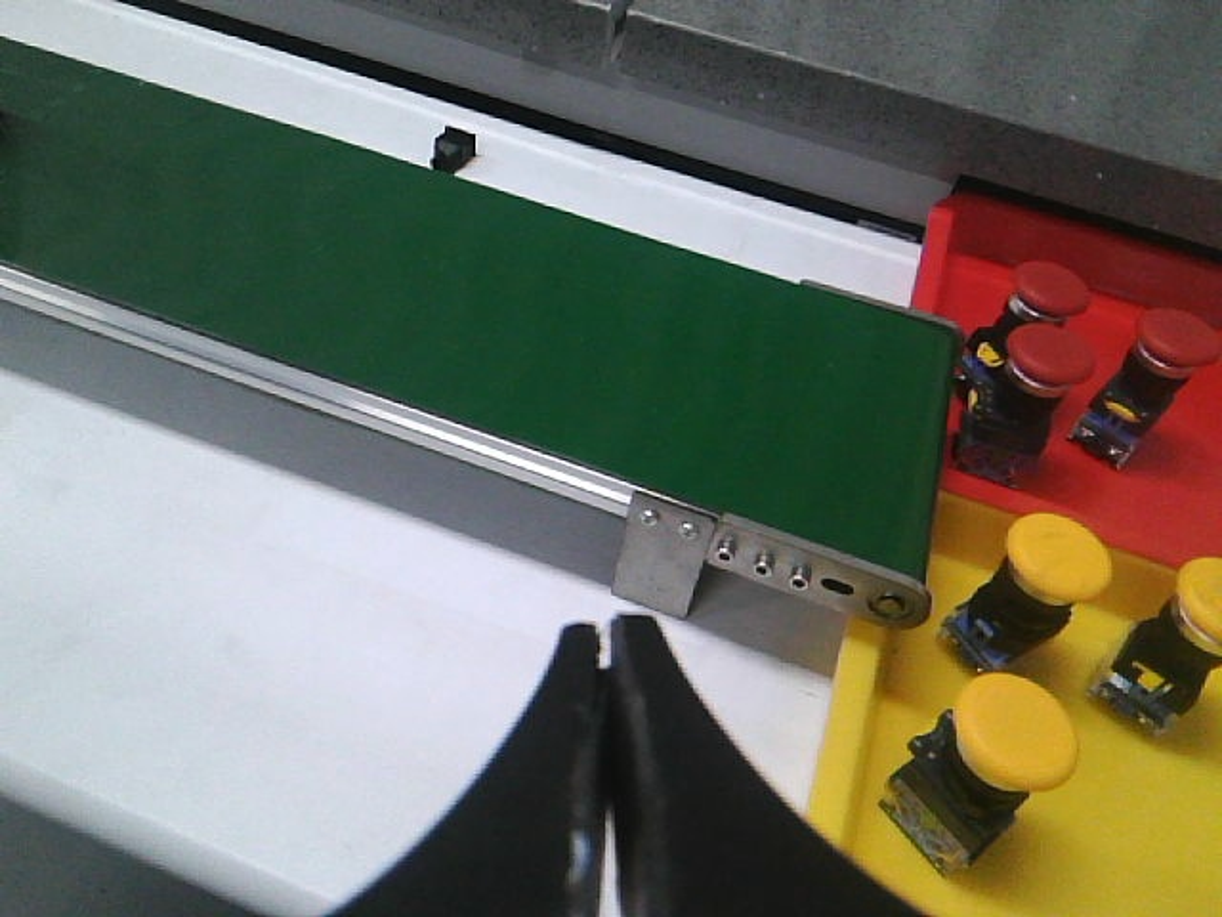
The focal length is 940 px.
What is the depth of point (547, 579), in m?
0.402
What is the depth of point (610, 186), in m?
0.610
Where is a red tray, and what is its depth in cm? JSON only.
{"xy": [1156, 507], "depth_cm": 46.3}
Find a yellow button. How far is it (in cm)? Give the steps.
Pixel: (1016, 736)
Opposite edges: (957, 731), (1074, 731)
Size in pixels = 1074 - 957 = 117 px
True size ≈ 3.5 cm
Depth = focal length × true size / size in pixels = 940 × 3.5 / 117 = 28.1 cm
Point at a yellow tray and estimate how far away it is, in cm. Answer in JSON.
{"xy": [1121, 841], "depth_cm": 34.8}
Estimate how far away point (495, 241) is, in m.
0.440
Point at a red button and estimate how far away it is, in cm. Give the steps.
Pixel: (1054, 291)
Opposite edges: (1014, 271), (1085, 307)
Size in pixels = √((1085 - 1014)² + (307 - 271)²) = 80 px
True size ≈ 3.6 cm
Depth = focal length × true size / size in pixels = 940 × 3.6 / 80 = 42.3 cm
